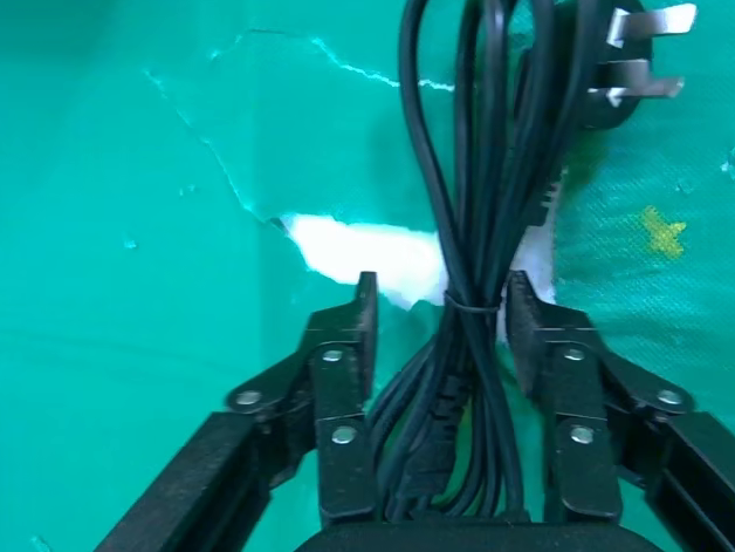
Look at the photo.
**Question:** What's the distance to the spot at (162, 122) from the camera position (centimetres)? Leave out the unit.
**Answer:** 22.3

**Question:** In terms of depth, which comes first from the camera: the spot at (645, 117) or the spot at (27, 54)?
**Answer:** spot at (645, 117)

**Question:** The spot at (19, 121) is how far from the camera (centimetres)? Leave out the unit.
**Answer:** 25.4

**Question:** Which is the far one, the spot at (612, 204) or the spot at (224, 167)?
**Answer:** spot at (224, 167)

